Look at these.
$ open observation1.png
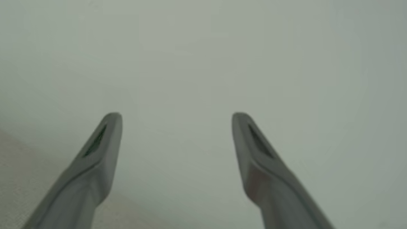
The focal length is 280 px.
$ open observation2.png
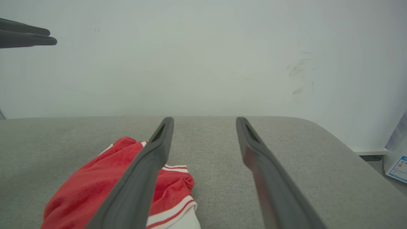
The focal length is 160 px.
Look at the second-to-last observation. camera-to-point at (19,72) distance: 61.2 cm.
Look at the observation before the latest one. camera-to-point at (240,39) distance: 52.0 cm.
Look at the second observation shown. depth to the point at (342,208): 20.6 cm.
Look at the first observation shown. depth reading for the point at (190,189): 58.9 cm.
